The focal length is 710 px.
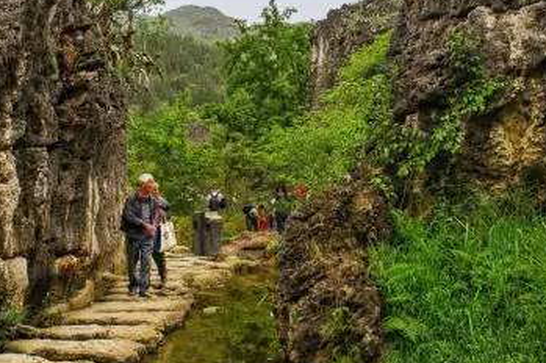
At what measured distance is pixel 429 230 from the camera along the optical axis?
8659mm

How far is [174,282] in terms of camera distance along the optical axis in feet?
43.2

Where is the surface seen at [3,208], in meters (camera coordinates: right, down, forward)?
(-3.13, 0.32, 8.20)

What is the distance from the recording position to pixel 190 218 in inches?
913

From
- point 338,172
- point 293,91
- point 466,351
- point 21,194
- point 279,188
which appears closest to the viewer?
point 466,351

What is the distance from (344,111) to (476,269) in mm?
8604

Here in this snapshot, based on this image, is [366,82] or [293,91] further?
[293,91]

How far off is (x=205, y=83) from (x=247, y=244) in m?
41.9

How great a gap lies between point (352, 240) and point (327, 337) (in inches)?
51.0

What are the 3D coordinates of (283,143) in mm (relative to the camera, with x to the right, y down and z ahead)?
(286, -1029, 19019)

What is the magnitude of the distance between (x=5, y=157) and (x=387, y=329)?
190 inches

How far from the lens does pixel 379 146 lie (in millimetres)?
9457

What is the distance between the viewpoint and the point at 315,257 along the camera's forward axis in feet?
26.3

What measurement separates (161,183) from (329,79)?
35.3ft

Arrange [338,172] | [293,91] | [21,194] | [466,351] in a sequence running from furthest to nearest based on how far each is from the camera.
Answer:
1. [293,91]
2. [338,172]
3. [21,194]
4. [466,351]

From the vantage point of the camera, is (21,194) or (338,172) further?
(338,172)

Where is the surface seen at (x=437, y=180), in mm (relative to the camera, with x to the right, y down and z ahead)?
(2051, -17, 9044)

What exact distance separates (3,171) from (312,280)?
3.84 m

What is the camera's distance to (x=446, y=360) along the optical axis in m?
7.11

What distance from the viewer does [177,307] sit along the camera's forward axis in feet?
35.2

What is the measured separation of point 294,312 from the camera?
781 centimetres

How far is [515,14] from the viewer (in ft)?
30.7

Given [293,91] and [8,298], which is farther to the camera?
[293,91]
